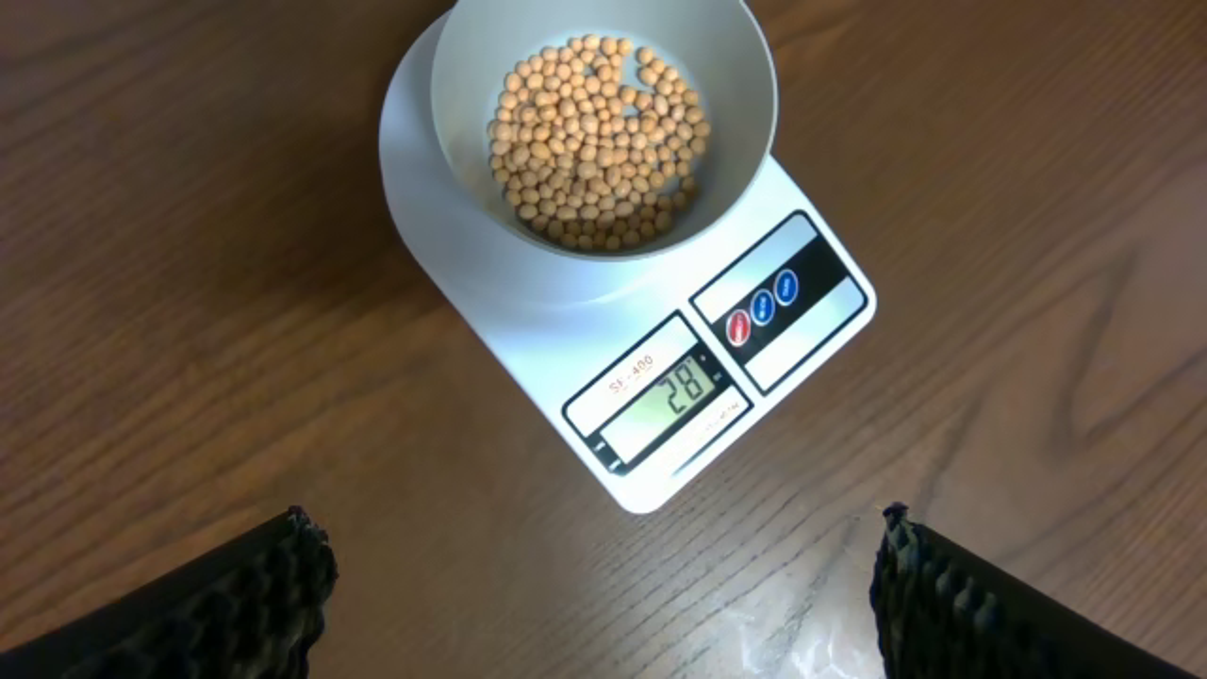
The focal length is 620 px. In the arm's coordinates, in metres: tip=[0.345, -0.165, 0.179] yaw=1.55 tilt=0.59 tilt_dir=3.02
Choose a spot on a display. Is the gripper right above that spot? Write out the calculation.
Display: pixel (685, 385)
Spot straight below the gripper: (577, 470)
Gap right in the image ≈ 0.046 m
Gap up in the image ≈ 0.038 m
Image right, in the arm's axes = (cos(yaw), sin(yaw)) = (cos(1.55), sin(1.55)) = (0.021, 1.000)
Image up, in the arm's axes = (-sin(yaw), cos(yaw)) = (-1.000, 0.021)
Move = gap right · image right + gap up · image up = 0.046 · (0.021, 1.000) + 0.038 · (-1.000, 0.021) = (-0.037, 0.047) m
Target = tip + move = (0.345, -0.165) + (-0.037, 0.047) = (0.308, -0.118) m
Length of the move = √((-0.037)² + 0.047²) = 0.060 m
Lined up (within 0.02 m)? 0.060 ≥ 0.02, so no
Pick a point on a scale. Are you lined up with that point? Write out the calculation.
Scale: pixel (655, 347)
Spot straight below the gripper: (577, 470)
Gap right in the image ≈ 0.032 m
Gap up in the image ≈ 0.054 m
Image right, in the arm's axes = (cos(yaw), sin(yaw)) = (cos(1.55), sin(1.55)) = (0.021, 1.000)
Image up, in the arm's axes = (-sin(yaw), cos(yaw)) = (-1.000, 0.021)
Move = gap right · image right + gap up · image up = 0.032 · (0.021, 1.000) + 0.054 · (-1.000, 0.021) = (-0.053, 0.033) m
Target = tip + move = (0.345, -0.165) + (-0.053, 0.033) = (0.292, -0.132) m
Length of the move = √((-0.053)² + 0.033²) = 0.062 m
Lined up (within 0.02 m)? 0.062 ≥ 0.02, so no
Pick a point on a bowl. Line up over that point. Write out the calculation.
Bowl: pixel (702, 34)
Spot straight below the gripper: (577, 470)
Gap right in the image ≈ 0.043 m
Gap up in the image ≈ 0.170 m
Image right, in the arm's axes = (cos(yaw), sin(yaw)) = (cos(1.55), sin(1.55)) = (0.021, 1.000)
Image up, in the arm's axes = (-sin(yaw), cos(yaw)) = (-1.000, 0.021)
Move = gap right · image right + gap up · image up = 0.043 · (0.021, 1.000) + 0.170 · (-1.000, 0.021) = (-0.169, 0.047) m
Target = tip + move = (0.345, -0.165) + (-0.169, 0.047) = (0.176, -0.118) m
Length of the move = √((-0.169)² + 0.047²) = 0.175 m
Lined up before the move (within 0.02 m)? 0.175 ≥ 0.02, so no
